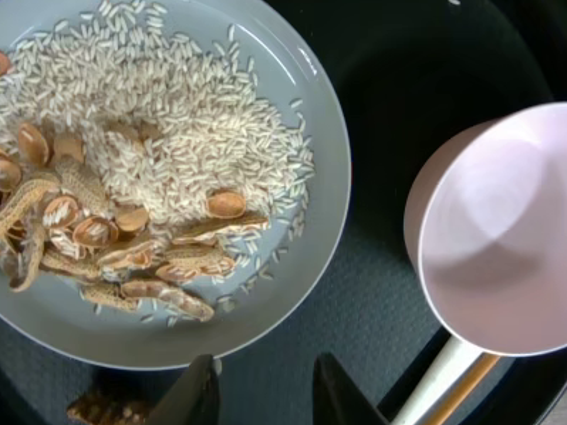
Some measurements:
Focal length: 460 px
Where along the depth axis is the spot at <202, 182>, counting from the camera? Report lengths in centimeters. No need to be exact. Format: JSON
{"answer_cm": 21}

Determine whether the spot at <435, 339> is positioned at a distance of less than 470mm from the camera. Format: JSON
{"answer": true}

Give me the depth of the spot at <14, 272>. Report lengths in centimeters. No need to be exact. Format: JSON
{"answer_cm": 21}

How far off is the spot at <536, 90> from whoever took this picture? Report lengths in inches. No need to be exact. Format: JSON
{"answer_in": 10}

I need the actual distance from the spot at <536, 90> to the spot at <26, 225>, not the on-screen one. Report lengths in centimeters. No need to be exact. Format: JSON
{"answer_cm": 26}

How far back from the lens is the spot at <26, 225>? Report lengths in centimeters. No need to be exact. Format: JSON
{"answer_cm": 21}

